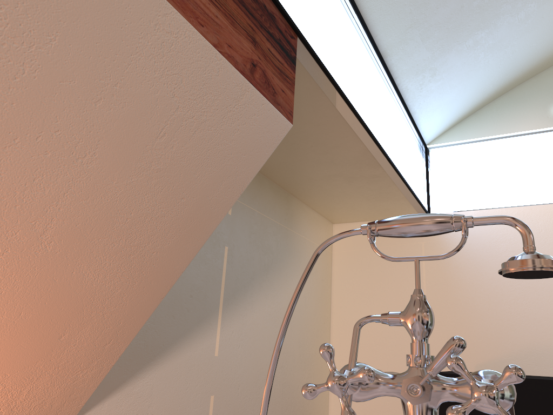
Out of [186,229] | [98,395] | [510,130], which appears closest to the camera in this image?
[186,229]

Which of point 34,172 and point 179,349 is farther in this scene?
point 179,349

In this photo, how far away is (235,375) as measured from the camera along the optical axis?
2589 mm

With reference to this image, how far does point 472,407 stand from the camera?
0.49 meters

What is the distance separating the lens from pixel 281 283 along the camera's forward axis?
3144 millimetres

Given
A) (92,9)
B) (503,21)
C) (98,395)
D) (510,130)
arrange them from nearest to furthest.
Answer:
(92,9) → (98,395) → (503,21) → (510,130)

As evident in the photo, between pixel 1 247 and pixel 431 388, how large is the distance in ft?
3.21

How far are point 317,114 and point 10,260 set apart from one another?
1527 mm

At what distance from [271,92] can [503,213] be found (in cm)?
264

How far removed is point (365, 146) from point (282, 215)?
0.88 meters

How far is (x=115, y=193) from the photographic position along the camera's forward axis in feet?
4.04

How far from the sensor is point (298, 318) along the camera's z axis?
10.9 feet

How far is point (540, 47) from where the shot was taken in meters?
3.42

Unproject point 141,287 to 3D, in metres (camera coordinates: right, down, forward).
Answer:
(-0.42, 0.19, 1.51)

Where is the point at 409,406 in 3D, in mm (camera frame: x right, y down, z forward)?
(160, 216, 574)

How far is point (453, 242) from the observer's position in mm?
3596

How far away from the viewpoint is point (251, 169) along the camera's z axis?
5.13ft

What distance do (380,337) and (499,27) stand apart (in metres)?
2.29

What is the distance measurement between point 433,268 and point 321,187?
3.69ft

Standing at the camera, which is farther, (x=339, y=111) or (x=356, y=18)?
(x=356, y=18)

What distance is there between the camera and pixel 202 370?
92.0 inches

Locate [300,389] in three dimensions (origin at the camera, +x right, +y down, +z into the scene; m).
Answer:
(0.17, 1.12, 3.29)

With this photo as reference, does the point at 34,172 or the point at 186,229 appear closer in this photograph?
the point at 34,172
